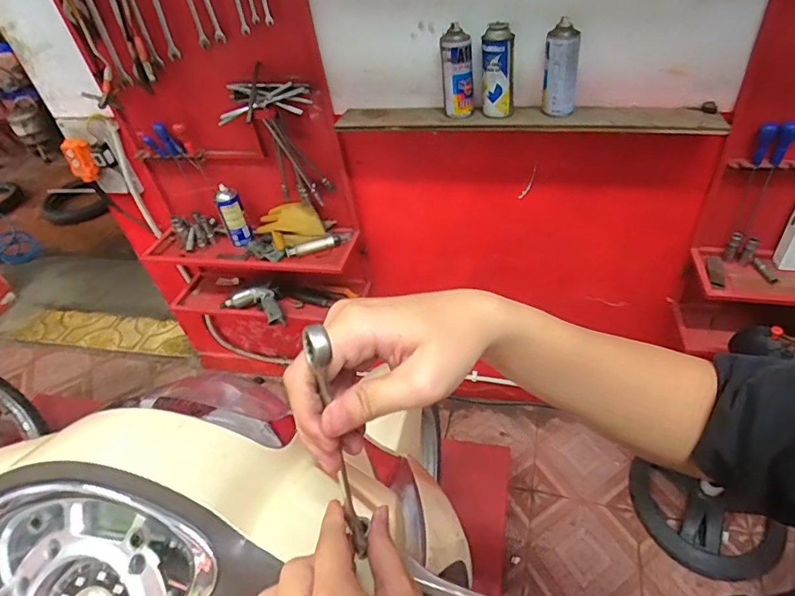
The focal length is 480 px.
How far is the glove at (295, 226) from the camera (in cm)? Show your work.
Edges: (257, 234), (318, 214)
Actual size ≈ 17.3 cm
Apparent size = sqrt((318 - 257)^2 + (234 - 214)^2) = 64 px
Distance from the camera = focal length * actual size / apparent size = 480 * 17.3 / 64 = 129.8 cm
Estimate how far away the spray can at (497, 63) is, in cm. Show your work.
Edges: (498, 21), (498, 118)
Actual size ≈ 19.7 cm
Apparent size = 118 - 21 = 97 px
Distance from the camera = focal length * actual size / apparent size = 480 * 19.7 / 97 = 97.5 cm
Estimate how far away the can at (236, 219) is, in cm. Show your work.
Edges: (220, 183), (246, 246)
Actual size ≈ 18.4 cm
Apparent size = sqrt((246 - 220)^2 + (246 - 183)^2) = 68 px
Distance from the camera = focal length * actual size / apparent size = 480 * 18.4 / 68 = 129.9 cm
